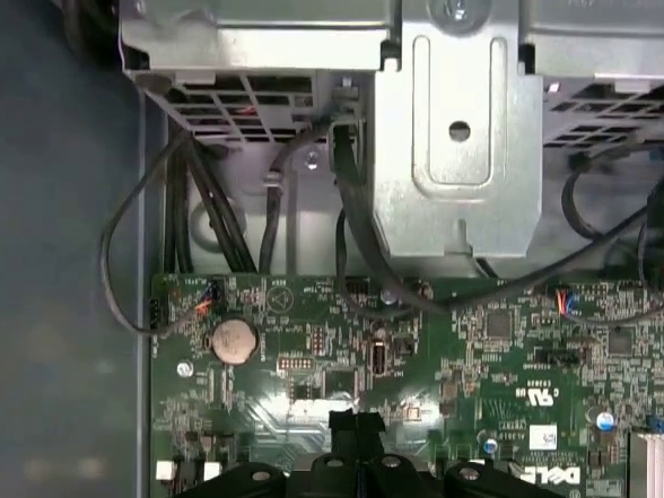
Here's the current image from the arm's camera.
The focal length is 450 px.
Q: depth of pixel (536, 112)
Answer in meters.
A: It's about 0.129 m away.
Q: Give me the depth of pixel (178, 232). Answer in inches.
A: Estimated at 8.8 in.
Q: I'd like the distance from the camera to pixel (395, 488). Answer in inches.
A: That's 3.8 in.
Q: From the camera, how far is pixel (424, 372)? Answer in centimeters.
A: It's roughly 21.0 cm from the lens.
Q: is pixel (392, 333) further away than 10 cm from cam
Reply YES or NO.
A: YES.
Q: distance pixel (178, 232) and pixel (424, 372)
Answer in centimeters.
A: Close to 13.8 cm.
